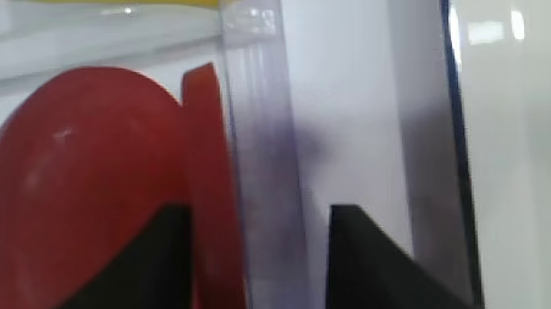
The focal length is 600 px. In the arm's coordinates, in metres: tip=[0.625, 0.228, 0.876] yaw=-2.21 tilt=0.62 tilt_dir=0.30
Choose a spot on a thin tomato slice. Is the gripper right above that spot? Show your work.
Thin tomato slice: pixel (221, 248)
Spot straight below the gripper: (263, 247)
Offset right in the image ≈ 0.003 m
Offset up in the image ≈ 0.005 m
Image right, in the arm's axes = (cos(yaw), sin(yaw)) = (cos(-2.21), sin(-2.21)) = (-0.597, -0.803)
Image up, in the arm's axes = (-sin(yaw), cos(yaw)) = (0.803, -0.597)
Move = offset right · image right + offset up · image up = 0.003 · (-0.597, -0.803) + 0.005 · (0.803, -0.597) = (0.002, -0.005) m
Target = tip + move = (0.625, 0.228) + (0.002, -0.005) = (0.627, 0.223) m
Length of the move = √(0.002² + (-0.005)²) = 0.005 m
Lined up (within 0.02 m)? 0.005 < 0.02, so yes
